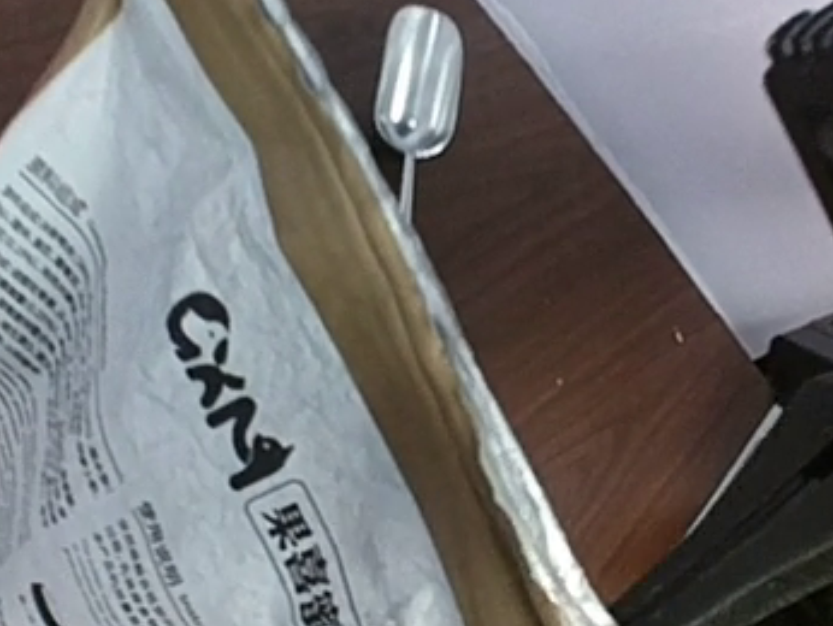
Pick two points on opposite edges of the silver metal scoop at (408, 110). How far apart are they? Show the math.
Actual span: about 5.4 cm
Edges: (377, 105), (455, 118)
Span in the image = sqrt((455 - 377)^2 + (118 - 105)^2) = 79 px
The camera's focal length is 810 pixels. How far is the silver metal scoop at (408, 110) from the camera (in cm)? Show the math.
Depth = focal length * actual span / span in the image = 810 * 5.4 / 79 = 55.4 cm
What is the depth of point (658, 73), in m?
0.717
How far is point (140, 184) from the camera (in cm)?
15.8
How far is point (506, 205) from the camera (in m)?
0.605
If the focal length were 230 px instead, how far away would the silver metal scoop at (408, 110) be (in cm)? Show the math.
Depth = focal length * actual span / span in the image = 230 * 5.4 / 79 = 15.7 cm
